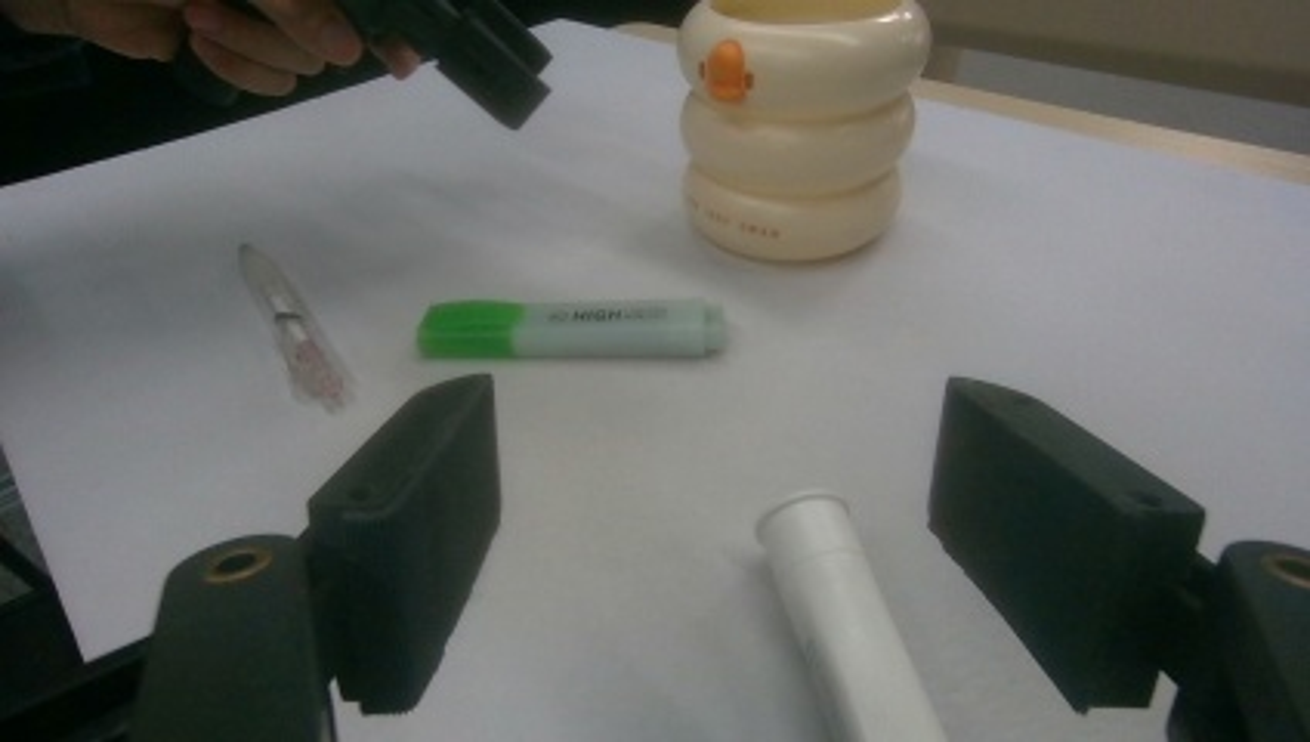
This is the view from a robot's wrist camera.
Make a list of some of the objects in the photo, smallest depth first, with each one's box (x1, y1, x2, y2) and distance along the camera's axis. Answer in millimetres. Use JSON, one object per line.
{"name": "white cylindrical tube", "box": [757, 492, 945, 742], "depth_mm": 143}
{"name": "cream ribbed cup", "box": [680, 0, 930, 260], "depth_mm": 260}
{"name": "green highlighter", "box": [417, 300, 726, 359], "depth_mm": 266}
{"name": "clear pen", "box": [238, 244, 346, 411], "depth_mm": 269}

